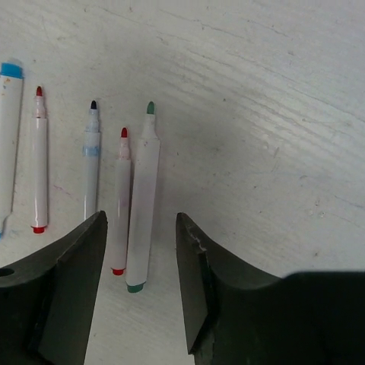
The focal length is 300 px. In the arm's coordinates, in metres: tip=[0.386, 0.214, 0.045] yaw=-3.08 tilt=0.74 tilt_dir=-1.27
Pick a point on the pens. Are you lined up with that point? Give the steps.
Pens: at (39, 159)
Going straight down, the gripper lands at: (151, 207)
Offset right in the picture ≈ -0.069 m
Offset up in the picture ≈ 0.026 m
Picture right, in the arm's axes = (cos(yaw), sin(yaw)) = (cos(-3.08), sin(-3.08)) = (-0.998, -0.062)
Picture up, in the arm's axes = (-sin(yaw), cos(yaw)) = (0.062, -0.998)
Move = offset right * picture right + offset up * picture up = -0.069 * (-0.998, -0.062) + 0.026 * (0.062, -0.998) = (0.070, -0.022) m
Target = tip + move = (0.386, 0.214) + (0.070, -0.022) = (0.456, 0.192) m
Length of the move = sqrt(0.070^2 + (-0.022)^2) = 0.073 m
Lined up (within 0.02 m)? 0.073 >= 0.02, so no
